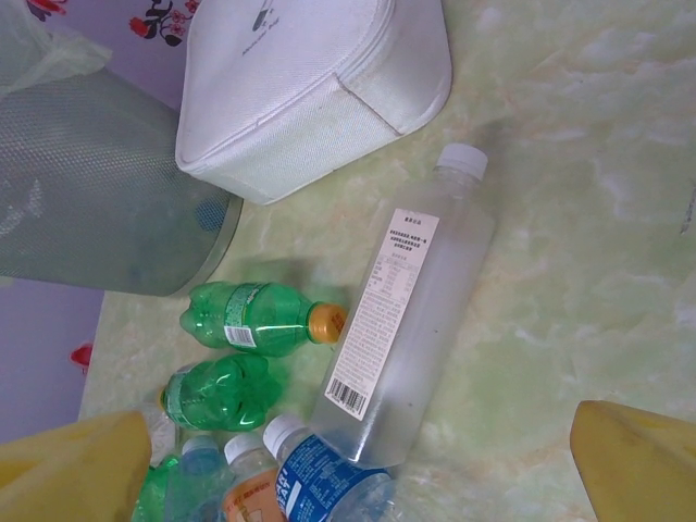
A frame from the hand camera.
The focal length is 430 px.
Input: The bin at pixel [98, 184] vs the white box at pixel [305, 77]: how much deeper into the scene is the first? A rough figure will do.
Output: 6 cm
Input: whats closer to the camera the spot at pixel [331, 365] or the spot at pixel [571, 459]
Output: the spot at pixel [571, 459]
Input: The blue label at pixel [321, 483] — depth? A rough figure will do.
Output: 25 cm
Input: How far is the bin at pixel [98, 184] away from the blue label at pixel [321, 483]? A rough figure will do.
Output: 31 cm
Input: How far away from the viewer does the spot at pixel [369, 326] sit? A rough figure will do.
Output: 25 cm
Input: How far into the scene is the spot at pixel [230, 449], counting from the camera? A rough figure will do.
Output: 33 cm
